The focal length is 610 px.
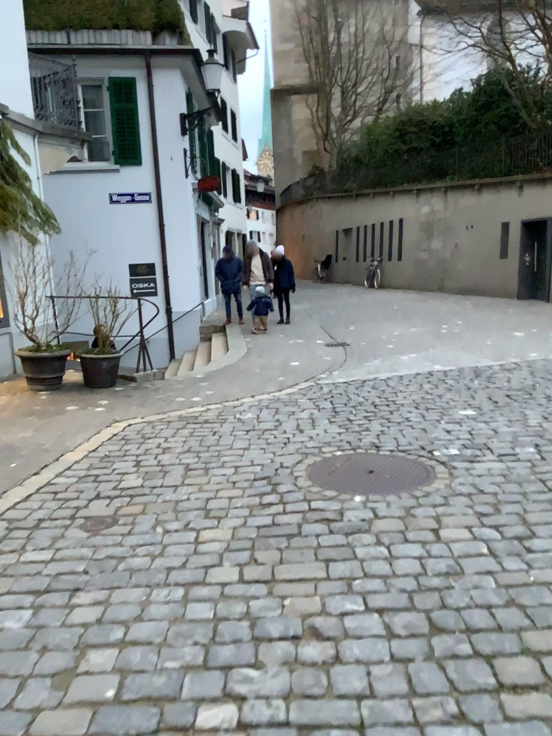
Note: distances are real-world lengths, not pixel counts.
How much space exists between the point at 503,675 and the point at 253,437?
2.86 metres

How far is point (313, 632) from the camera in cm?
209

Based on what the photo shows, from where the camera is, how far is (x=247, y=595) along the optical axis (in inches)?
92.3

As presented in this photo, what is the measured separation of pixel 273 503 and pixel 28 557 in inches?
47.9

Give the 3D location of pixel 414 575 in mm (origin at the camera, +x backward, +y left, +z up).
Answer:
(-2420, -555, -858)

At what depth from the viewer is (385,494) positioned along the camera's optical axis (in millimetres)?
3258

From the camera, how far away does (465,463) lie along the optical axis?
369cm

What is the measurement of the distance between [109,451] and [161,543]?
166 centimetres

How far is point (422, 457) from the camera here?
3.85m

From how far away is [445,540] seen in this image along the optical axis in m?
2.69

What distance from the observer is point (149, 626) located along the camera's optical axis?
7.11 ft

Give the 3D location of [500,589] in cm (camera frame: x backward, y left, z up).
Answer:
(-228, -85, -86)

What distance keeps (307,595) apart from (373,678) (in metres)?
0.51

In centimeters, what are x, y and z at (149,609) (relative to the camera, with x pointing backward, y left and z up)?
(-228, 47, -94)

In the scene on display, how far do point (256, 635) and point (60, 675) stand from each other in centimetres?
64

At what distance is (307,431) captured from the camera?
460cm

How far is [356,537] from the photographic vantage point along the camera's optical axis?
2775 millimetres
